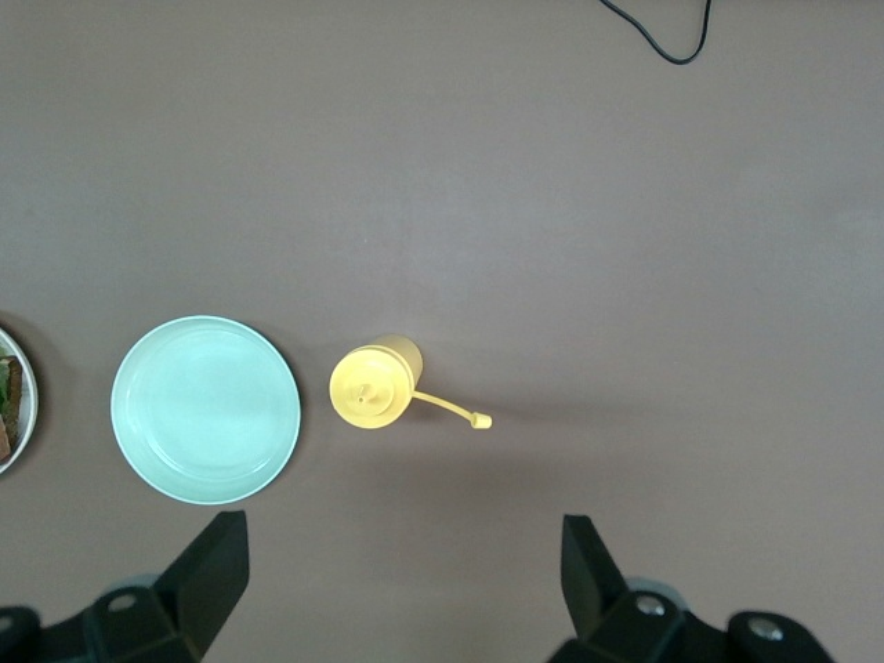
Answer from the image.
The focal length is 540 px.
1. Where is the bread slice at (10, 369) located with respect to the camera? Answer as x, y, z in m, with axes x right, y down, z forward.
-0.461, 0.038, 0.561
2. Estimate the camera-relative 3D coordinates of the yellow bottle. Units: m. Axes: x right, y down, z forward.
-0.053, 0.037, 0.399
